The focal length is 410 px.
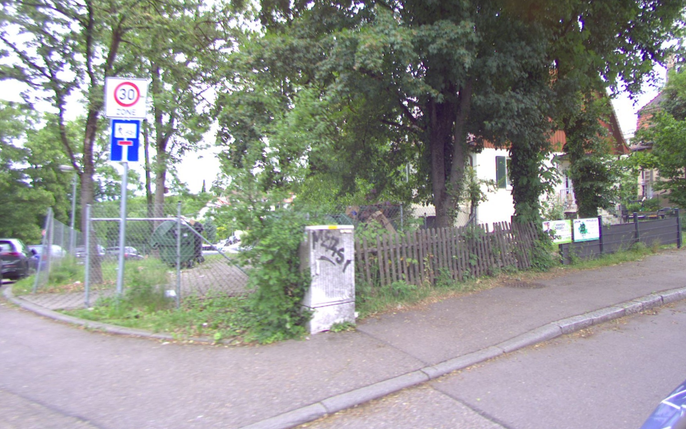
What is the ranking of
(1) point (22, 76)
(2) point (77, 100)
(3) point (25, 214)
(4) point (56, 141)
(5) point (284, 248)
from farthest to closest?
(3) point (25, 214)
(4) point (56, 141)
(1) point (22, 76)
(2) point (77, 100)
(5) point (284, 248)

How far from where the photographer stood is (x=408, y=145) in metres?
11.3

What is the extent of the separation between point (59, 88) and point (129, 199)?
1601 cm

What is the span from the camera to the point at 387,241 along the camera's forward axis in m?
5.90

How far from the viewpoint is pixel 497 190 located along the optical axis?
1911 cm

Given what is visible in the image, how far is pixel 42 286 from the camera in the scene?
8489 mm

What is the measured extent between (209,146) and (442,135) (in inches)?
190

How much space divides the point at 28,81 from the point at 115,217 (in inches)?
3071

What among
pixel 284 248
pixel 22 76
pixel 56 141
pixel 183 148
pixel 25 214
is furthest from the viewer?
pixel 25 214

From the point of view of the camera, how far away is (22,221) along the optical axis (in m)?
39.4

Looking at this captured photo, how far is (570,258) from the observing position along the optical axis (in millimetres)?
9005

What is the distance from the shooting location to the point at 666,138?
1897 centimetres

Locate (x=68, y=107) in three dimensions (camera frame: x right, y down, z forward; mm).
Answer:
(-5994, -2255, 8903)

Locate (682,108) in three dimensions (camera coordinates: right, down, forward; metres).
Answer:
(18.35, -5.51, 21.70)

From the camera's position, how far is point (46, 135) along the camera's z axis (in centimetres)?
859

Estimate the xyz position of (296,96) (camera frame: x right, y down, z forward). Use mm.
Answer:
(-458, -1123, 3990)

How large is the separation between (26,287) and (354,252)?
767 centimetres

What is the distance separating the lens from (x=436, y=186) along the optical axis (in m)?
7.94

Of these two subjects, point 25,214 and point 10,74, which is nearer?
point 10,74

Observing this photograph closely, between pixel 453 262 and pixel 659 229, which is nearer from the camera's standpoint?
pixel 453 262

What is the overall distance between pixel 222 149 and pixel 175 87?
939 mm

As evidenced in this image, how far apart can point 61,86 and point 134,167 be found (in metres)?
14.5

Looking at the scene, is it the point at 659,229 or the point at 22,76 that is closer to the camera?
the point at 22,76
